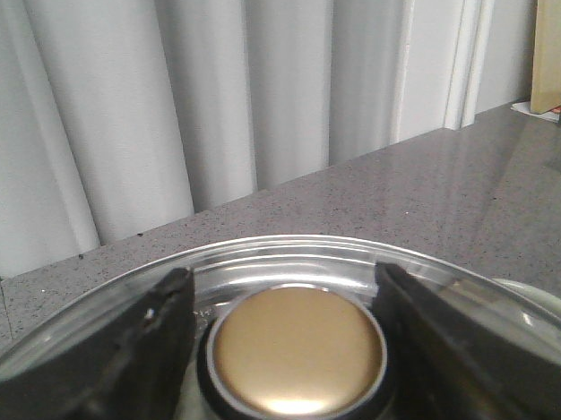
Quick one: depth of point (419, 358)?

81 mm

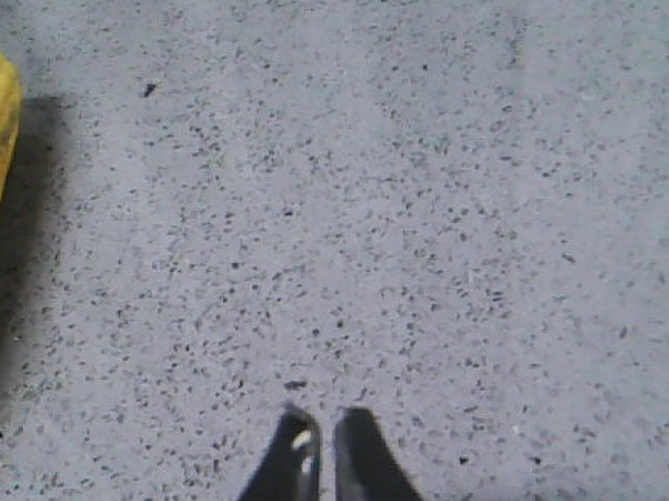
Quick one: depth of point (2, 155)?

266 mm

